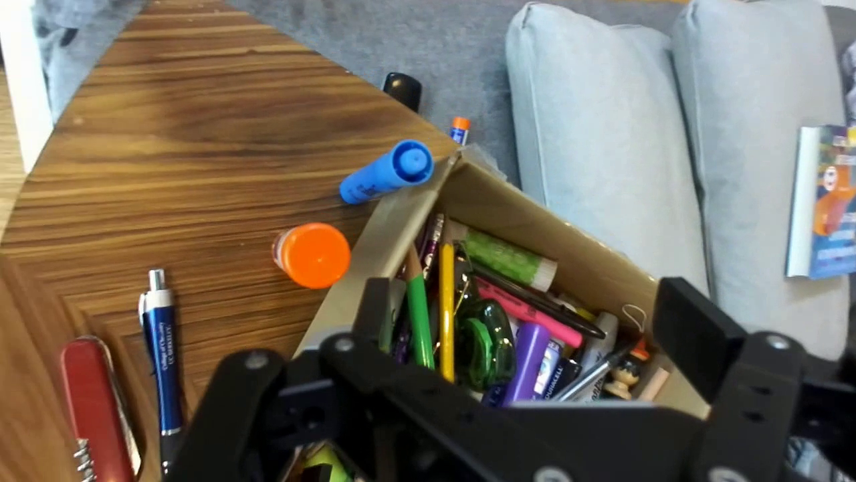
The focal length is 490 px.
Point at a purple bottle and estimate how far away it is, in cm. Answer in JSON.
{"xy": [528, 358], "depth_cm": 27.1}
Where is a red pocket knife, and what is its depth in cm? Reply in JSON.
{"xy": [97, 408], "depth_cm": 25.1}
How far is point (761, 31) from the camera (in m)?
0.711
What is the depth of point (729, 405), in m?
0.087
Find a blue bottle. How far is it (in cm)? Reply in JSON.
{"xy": [385, 175], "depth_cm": 20.9}
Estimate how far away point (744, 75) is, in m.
0.707
